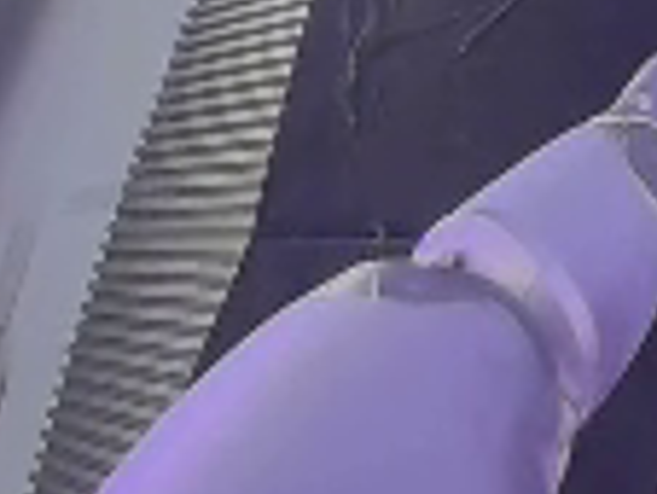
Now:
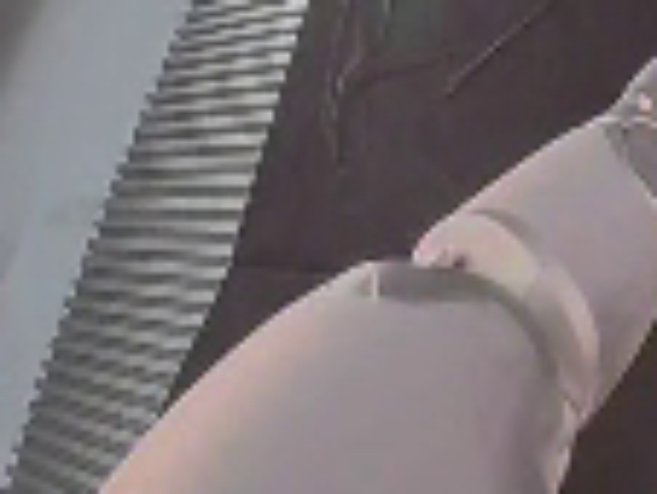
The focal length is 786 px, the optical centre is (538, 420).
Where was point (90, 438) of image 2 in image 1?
[115, 418]
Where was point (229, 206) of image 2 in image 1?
[247, 180]
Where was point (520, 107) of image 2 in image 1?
[535, 62]
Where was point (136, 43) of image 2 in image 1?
[148, 26]
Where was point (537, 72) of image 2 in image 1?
[551, 26]
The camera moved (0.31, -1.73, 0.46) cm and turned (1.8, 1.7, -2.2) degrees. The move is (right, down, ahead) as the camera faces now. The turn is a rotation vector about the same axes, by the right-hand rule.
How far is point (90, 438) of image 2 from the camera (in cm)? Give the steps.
Match in image 1: (115, 418)
Lens distortion: too large to triangulate
Estimated depth ≈ 119.6 cm
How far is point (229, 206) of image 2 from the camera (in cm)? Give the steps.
Match in image 1: (247, 180)
Lens distortion: too large to triangulate
Estimated depth ≈ 122.7 cm
